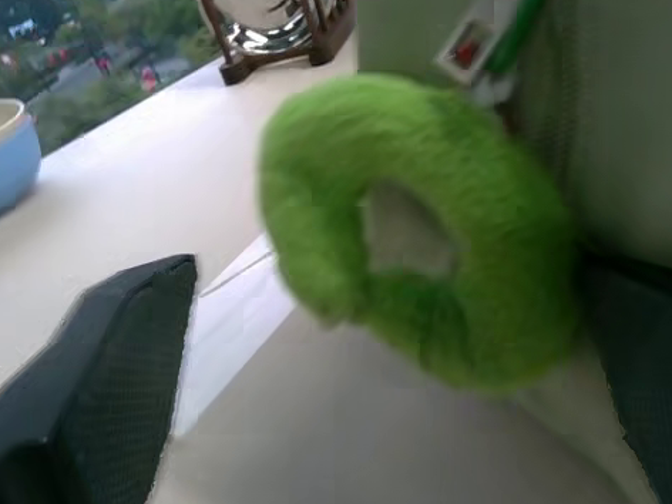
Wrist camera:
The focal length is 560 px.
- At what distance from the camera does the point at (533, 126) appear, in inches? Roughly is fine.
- ~4 inches.
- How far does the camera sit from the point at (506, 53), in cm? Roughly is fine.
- ~9 centimetres.
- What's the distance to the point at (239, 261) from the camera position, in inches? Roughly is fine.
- ~10 inches.
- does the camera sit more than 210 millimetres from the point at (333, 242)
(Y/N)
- N.
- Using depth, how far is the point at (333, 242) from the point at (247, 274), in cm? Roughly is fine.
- ~14 centimetres.
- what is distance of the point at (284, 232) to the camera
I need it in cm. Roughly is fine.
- ~11 centimetres.
